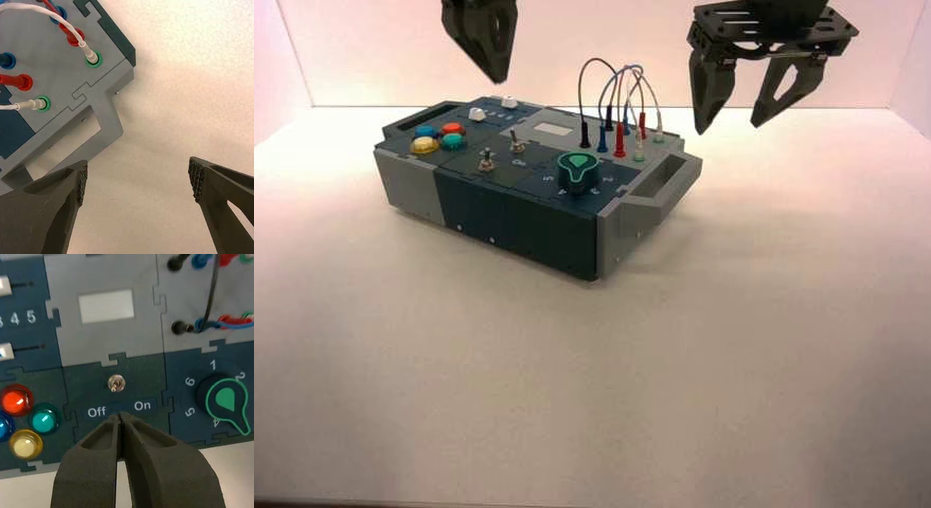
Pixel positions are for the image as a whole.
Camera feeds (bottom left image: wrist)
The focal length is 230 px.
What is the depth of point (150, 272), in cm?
20.9
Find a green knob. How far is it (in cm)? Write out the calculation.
Location: (225, 399)
Edges: (199, 384), (246, 410)
Size in pixels = √((246 - 199)² + (410 - 384)²) = 54 px
Actual size ≈ 5.0 cm
Distance from the camera = focal length · actual size / size in pixels = 230 · 5.0 / 54 = 21.3 cm
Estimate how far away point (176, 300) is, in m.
0.216
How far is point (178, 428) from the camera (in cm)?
24.4
